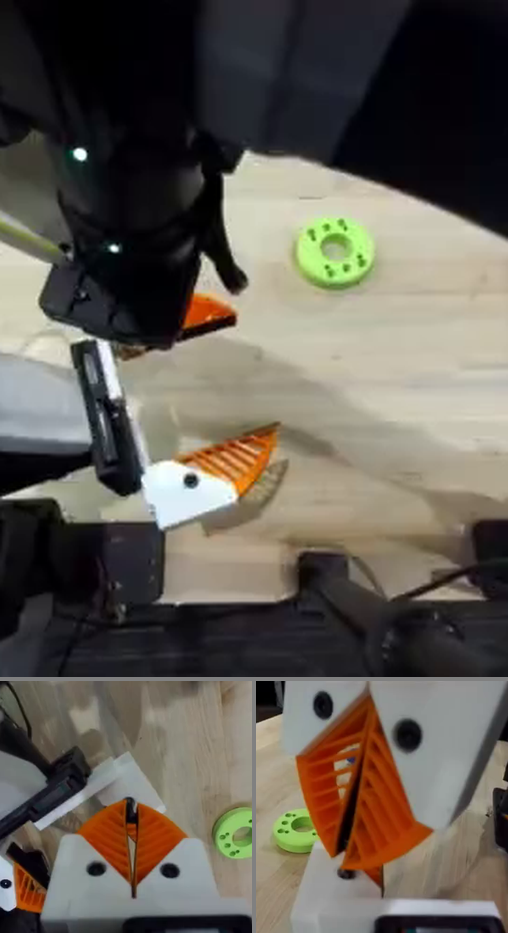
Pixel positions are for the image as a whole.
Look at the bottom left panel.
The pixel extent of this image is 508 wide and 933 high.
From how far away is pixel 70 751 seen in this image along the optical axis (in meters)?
0.212

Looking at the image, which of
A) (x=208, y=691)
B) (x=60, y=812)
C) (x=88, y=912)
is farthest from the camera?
(x=208, y=691)

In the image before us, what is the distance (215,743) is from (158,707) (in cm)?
9.7

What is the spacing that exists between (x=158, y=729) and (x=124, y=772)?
181mm

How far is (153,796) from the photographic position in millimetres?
204

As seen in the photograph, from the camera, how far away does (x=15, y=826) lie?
0.189 meters

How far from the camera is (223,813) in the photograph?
1.341ft

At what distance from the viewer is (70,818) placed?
0.401 metres

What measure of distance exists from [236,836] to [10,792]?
37.7cm

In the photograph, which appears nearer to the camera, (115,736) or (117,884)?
(117,884)

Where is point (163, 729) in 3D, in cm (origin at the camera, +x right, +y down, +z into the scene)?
(5.2, -10.6, 34.9)

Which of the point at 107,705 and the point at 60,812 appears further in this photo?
the point at 107,705

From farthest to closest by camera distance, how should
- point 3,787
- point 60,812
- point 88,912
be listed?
point 60,812 > point 3,787 > point 88,912

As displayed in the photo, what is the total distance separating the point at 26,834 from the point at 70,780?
27.5cm

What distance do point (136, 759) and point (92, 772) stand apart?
177 mm

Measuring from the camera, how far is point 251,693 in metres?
0.334

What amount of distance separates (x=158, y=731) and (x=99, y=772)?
0.616ft

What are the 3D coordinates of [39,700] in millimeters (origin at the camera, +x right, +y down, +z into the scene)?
(-111, -137, 326)

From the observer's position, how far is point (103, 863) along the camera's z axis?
143 millimetres

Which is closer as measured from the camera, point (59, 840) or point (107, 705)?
point (107, 705)

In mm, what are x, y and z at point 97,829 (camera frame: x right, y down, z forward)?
(-19, 15, 168)

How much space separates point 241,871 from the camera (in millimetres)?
462

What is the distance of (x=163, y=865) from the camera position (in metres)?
0.144
